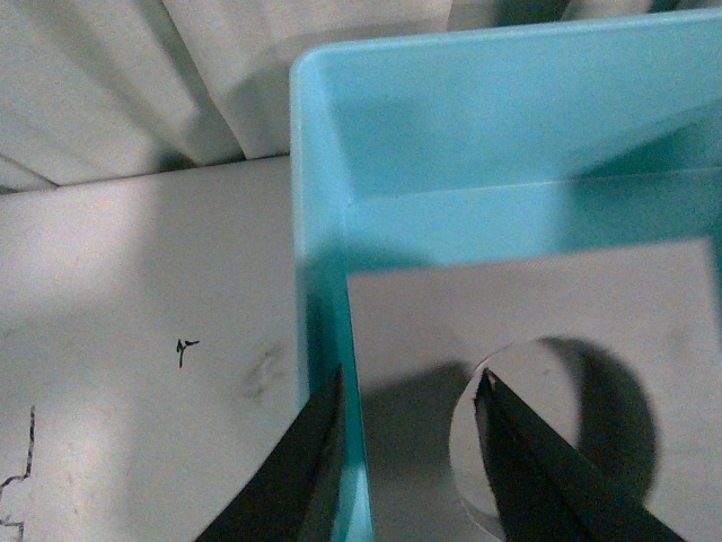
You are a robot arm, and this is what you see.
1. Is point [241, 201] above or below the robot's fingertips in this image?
In the image, point [241, 201] is above the robot's fingertips.
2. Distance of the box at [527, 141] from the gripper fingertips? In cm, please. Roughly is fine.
Around 17 cm, I'd say.
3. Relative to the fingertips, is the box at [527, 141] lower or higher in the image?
In the image, the box at [527, 141] appears higher than the fingertips.
